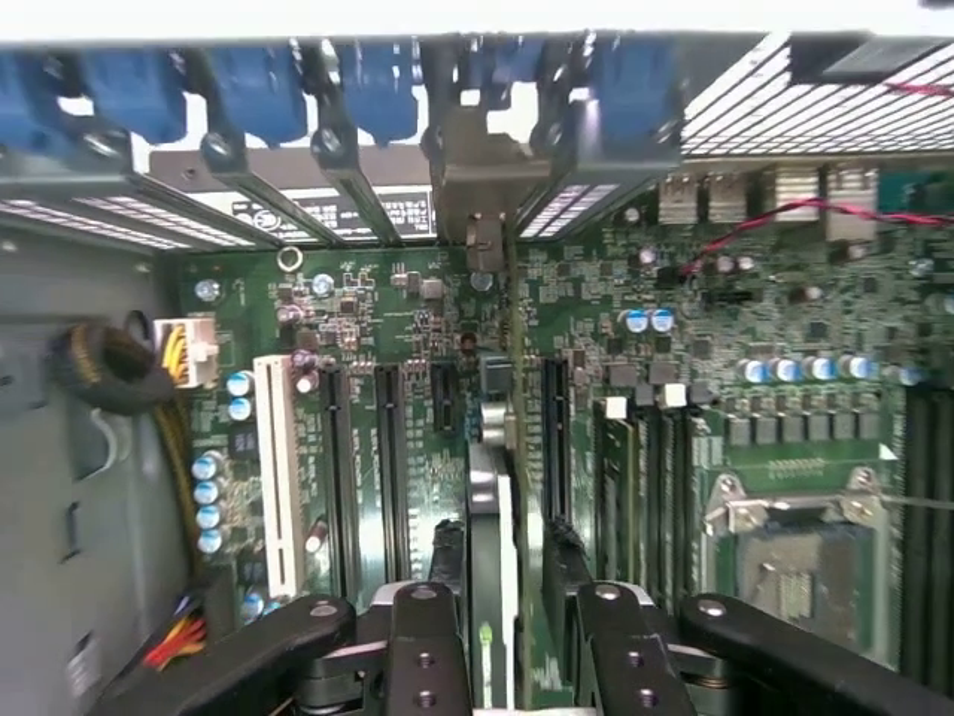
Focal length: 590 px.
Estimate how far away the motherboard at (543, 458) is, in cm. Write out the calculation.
Actual size ≈ 27.1 cm
Opposite edges: (198, 501), (904, 414)
Size in pixels = sqrt((904 - 198)^2 + (501 - 414)^2) = 711 px
Distance = focal length * actual size / size in pixels = 590 * 27.1 / 711 = 22.5 cm
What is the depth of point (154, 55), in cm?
8.8
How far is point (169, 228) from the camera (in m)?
0.160
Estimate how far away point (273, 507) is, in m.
0.207
